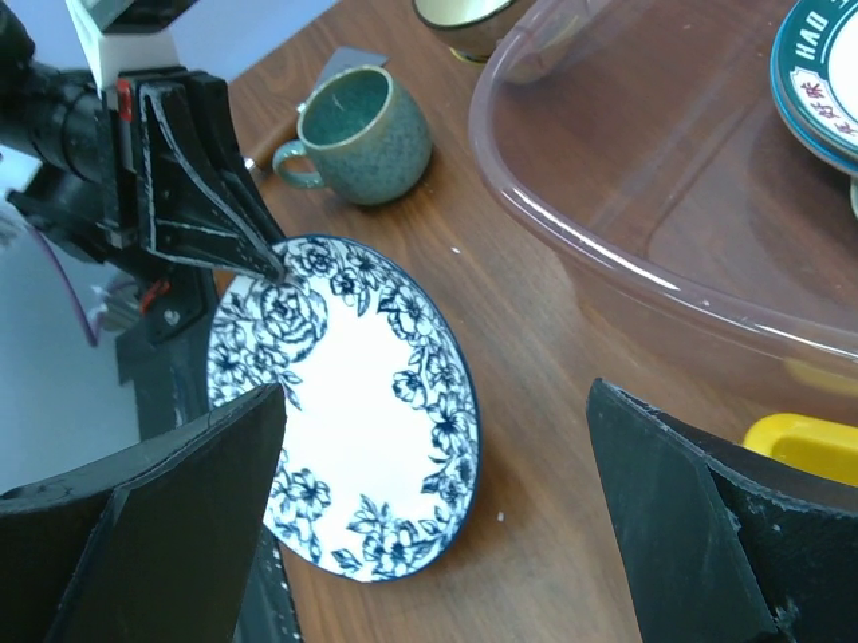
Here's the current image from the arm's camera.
(1) In which horizontal direction must the plastic bin at (630,137) be translated to be centred in the frame?
Solution: Left
(2) Is the plate at (373,488) situated farther than 40cm from the tips of the gripper's fingers, straight-line? (Y/N)
Solution: N
(3) From the gripper's fingertips, is the teal mug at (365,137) farther than 20cm away in a straight line? (Y/N)
Solution: Y
